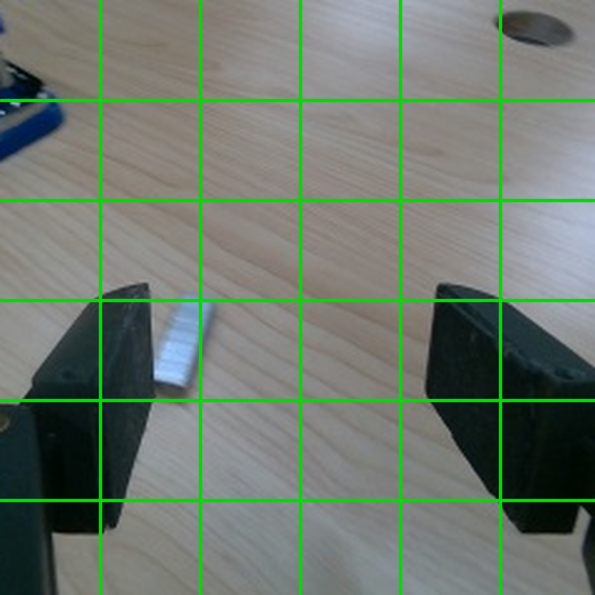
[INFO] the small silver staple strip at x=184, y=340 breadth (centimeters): 1.4
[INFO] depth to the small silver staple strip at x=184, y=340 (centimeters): 18.1
